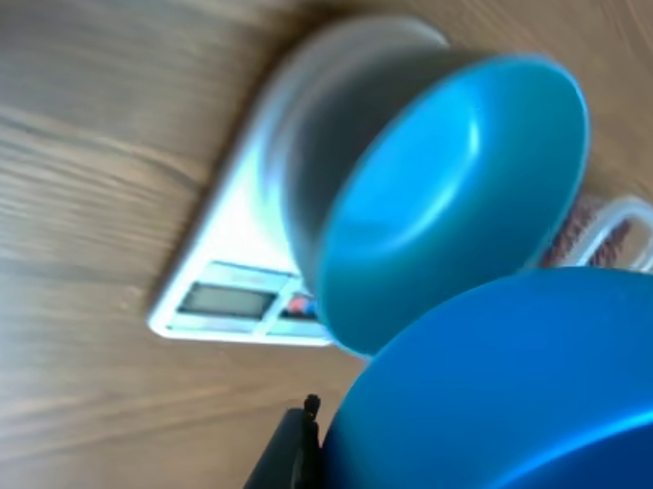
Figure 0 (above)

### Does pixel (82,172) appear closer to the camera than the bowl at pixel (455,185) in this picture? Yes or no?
Yes

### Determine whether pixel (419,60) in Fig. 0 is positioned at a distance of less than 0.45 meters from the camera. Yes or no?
Yes

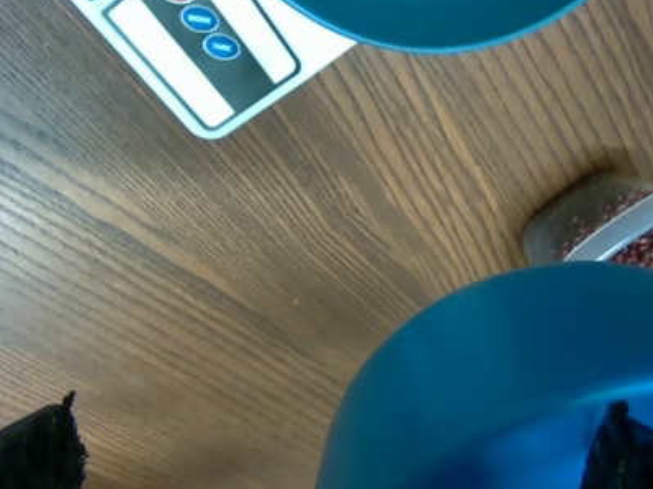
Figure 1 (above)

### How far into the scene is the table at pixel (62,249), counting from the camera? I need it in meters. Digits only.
0.292

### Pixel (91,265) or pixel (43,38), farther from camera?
pixel (91,265)

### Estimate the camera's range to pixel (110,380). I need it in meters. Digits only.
0.349

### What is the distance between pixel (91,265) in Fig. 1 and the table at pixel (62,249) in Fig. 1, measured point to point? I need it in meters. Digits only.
0.017

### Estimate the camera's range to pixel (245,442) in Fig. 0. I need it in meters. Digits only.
0.448

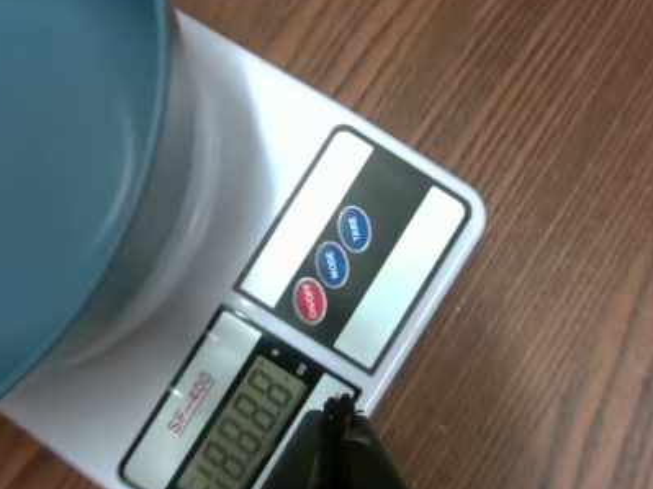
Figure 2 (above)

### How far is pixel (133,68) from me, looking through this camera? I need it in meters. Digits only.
0.164

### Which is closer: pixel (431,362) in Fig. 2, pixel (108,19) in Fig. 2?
pixel (108,19) in Fig. 2

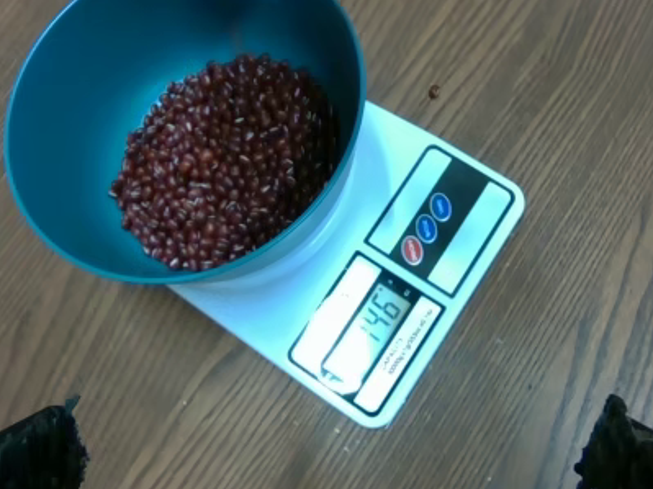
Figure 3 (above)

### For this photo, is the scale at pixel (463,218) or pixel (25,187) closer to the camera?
pixel (25,187)

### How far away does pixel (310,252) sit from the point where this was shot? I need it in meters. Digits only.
0.283

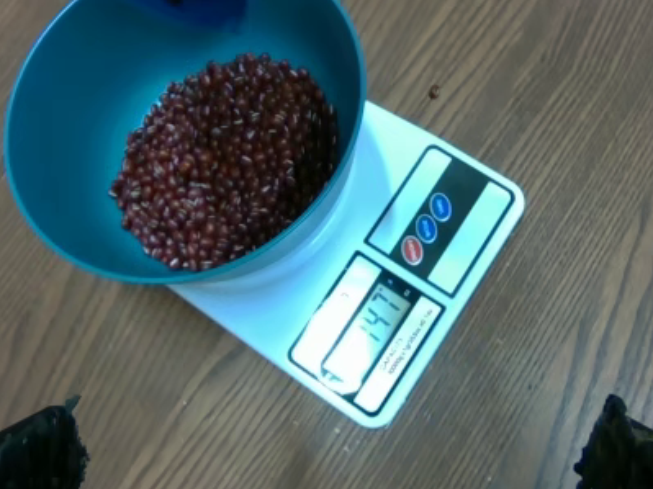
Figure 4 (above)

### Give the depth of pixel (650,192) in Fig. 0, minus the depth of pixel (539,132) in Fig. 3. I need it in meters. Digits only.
0.300

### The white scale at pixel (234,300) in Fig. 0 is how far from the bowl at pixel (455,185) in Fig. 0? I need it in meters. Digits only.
0.153

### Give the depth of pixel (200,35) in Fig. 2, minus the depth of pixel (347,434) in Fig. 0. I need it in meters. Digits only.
0.117

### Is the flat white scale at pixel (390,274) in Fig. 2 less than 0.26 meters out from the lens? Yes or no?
Yes

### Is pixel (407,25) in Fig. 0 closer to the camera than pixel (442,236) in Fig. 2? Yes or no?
No

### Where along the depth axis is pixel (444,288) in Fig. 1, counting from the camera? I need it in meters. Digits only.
0.365

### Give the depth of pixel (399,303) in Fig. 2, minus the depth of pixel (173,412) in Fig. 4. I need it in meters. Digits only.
-0.118

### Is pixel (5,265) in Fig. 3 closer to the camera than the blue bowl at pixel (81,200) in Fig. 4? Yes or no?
No

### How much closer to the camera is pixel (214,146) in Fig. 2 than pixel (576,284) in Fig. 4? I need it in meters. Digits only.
0.103

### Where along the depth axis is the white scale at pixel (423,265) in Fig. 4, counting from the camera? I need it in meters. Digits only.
0.279

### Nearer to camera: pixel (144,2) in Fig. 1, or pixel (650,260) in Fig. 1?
pixel (144,2) in Fig. 1

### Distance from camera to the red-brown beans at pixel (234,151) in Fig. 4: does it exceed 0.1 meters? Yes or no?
Yes

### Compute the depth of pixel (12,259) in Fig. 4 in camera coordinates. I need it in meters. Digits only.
0.347

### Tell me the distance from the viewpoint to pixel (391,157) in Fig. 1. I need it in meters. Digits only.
0.303

